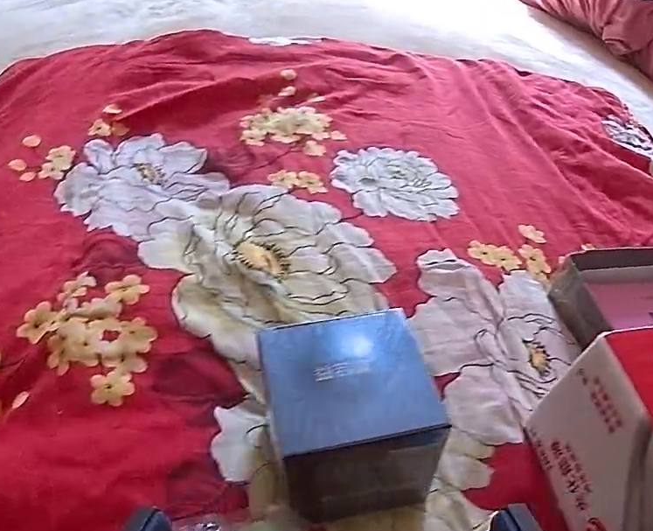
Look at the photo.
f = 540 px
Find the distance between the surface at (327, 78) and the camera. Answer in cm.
Approx. 56.5 cm

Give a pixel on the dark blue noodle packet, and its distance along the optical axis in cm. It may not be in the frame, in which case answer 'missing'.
missing

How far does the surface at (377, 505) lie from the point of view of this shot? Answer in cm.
Approx. 24.4 cm

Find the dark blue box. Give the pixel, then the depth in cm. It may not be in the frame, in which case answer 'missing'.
(354, 413), 21.9 cm

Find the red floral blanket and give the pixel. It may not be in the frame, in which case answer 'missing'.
(9, 461)

